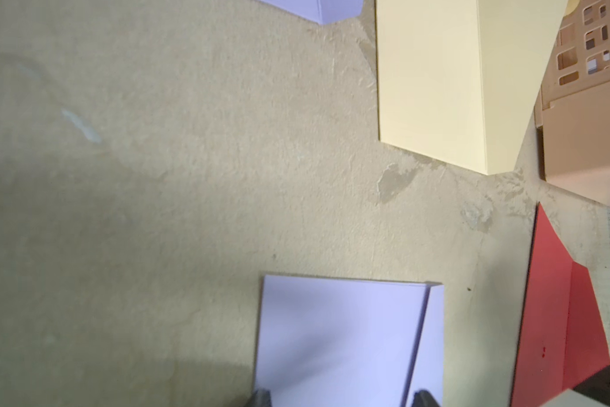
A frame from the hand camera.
<question>Moving the purple envelope at [323, 1] only sideways to close the gap with the red envelope at [562, 350], does it go right or left?
A: right
B: left</question>
<answer>A</answer>
<question>Which way would a fan aimed from the purple envelope at [323, 1] at the red envelope at [562, 350] push the air, right or left as seen by the camera?
A: right
B: left</question>
<answer>A</answer>
<question>With one ping from a sonar on the camera, would it pick up the echo off the purple envelope at [323, 1] after the one off the red envelope at [562, 350]?
A: yes
B: no</question>
<answer>B</answer>
<question>If both were the same real size, which would look bigger in the photo: the purple envelope at [323, 1] or the red envelope at [562, 350]?
A: the purple envelope
B: the red envelope</question>
<answer>A</answer>
<question>Suppose a haze effect is added that grows stronger toward the bottom of the picture; which of the red envelope at [562, 350] or the purple envelope at [323, 1] looks hazier?
A: the red envelope
B: the purple envelope</question>
<answer>A</answer>
